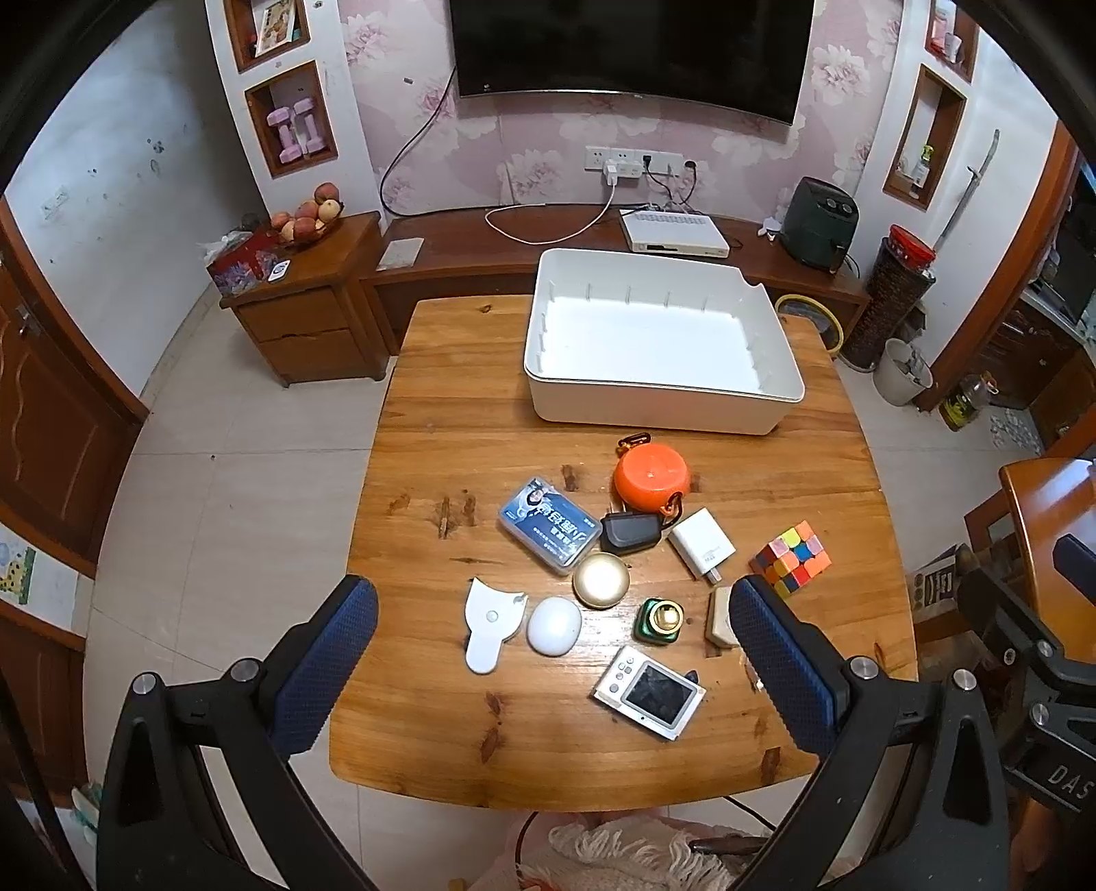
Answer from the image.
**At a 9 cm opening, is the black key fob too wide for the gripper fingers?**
No

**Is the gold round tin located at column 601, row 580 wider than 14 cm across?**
No

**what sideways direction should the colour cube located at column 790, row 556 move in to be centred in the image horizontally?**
Left

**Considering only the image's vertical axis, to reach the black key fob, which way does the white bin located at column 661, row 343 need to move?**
Down

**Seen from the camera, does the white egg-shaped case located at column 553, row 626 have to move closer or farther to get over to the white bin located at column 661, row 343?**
Farther

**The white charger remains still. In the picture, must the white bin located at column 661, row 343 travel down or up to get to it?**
Down

